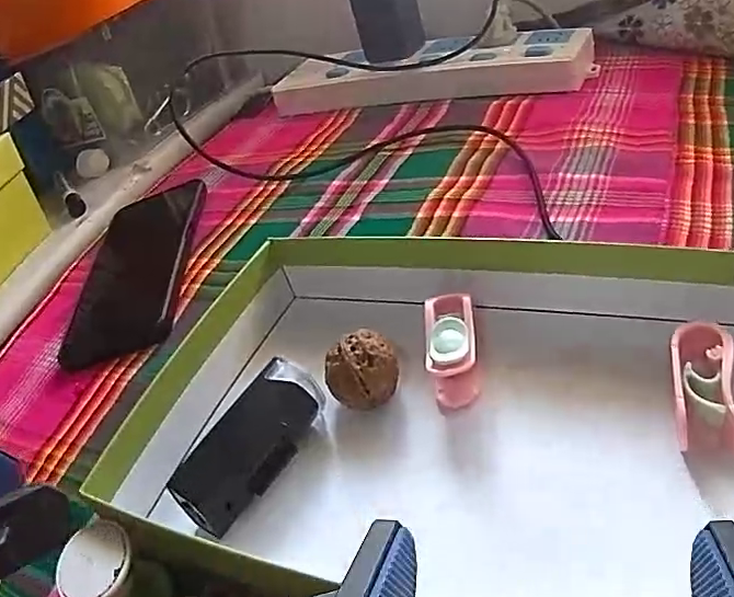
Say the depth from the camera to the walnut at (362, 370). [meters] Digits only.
0.242

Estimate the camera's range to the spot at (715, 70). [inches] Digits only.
16.5

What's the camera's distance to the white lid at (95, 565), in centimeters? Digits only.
19.9

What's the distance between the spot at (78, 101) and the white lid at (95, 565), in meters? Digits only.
0.507

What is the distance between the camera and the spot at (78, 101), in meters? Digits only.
0.585

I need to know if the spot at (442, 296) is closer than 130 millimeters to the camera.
nope

